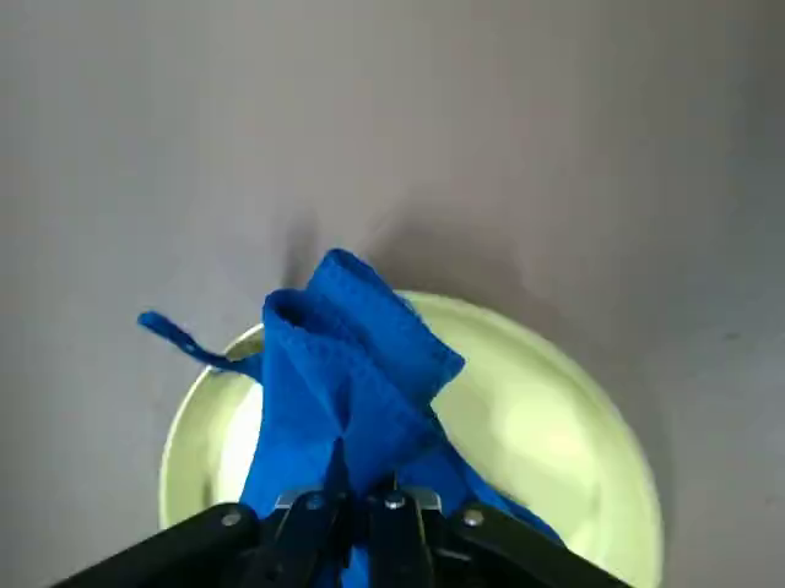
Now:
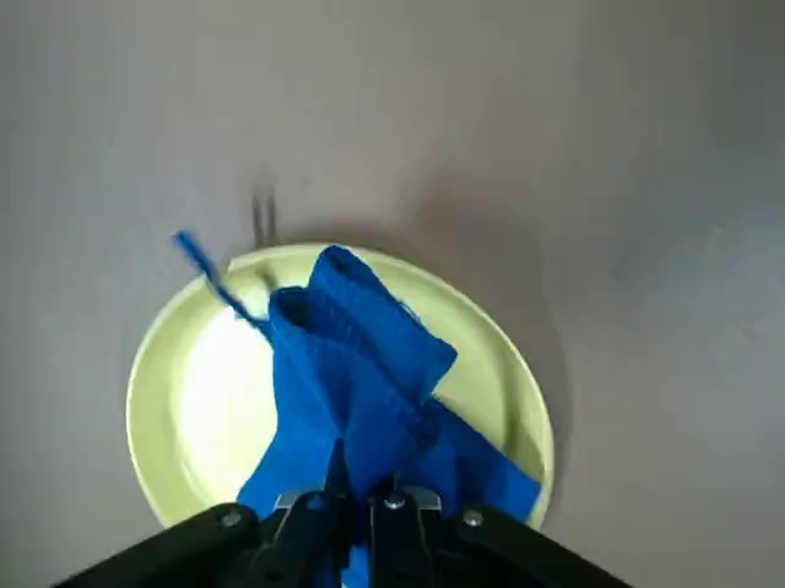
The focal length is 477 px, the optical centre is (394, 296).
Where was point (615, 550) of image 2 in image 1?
out of view
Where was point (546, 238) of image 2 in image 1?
[639, 298]
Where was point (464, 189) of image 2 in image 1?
[546, 241]
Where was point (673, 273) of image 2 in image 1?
out of view
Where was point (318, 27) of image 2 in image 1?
[395, 70]
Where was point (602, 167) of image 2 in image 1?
[706, 221]
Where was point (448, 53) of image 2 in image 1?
[533, 97]
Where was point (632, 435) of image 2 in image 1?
[743, 537]
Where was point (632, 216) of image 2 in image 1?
[741, 276]
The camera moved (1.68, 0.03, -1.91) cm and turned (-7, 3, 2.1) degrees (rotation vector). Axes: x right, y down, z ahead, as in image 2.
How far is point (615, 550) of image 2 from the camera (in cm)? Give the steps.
In image 1: out of view, so can't triangulate
Estimated depth ~ 22.7 cm
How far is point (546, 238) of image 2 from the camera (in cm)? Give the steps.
In image 1: (639, 298)
Lens distortion: small
Corrected for the turn = (639, 298) rotated by (7, -3, -2.1) degrees = (609, 232)
Parallax in x = 609 - 546 = 63 px
Pixels from centre = 609 - 394 = 215 px
Depth = (focal length * move right - pixels from centre * move ahead) / parallax = (477 * 1.68 - 215 * (-1.91)) / 63 = (801.36 - (-410.65)) / 63 = 1212.01 / 63 = 19.2 cm
